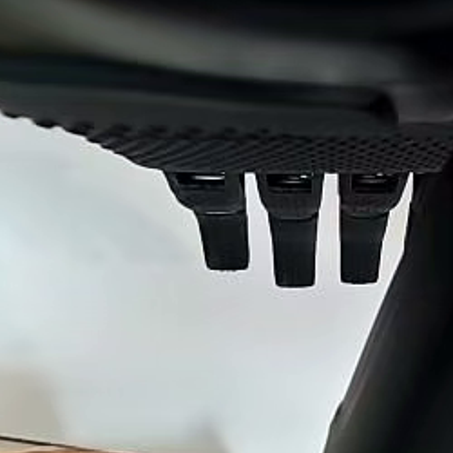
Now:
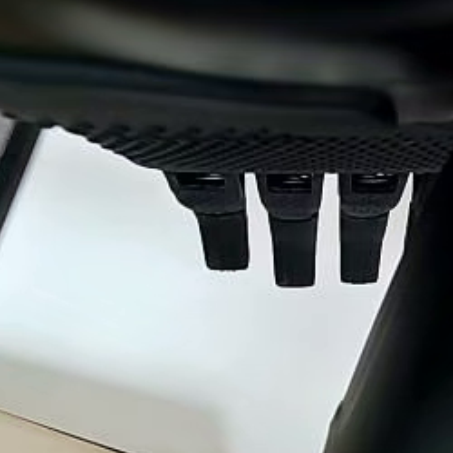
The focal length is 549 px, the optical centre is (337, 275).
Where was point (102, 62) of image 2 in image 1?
on the gripper
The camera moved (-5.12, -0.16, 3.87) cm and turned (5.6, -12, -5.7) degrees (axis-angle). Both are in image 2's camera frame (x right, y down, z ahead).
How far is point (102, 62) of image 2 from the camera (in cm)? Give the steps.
Same point in image 1: it moves with the camera, so can't triangulate
Estimated depth ≈ 5.8 cm
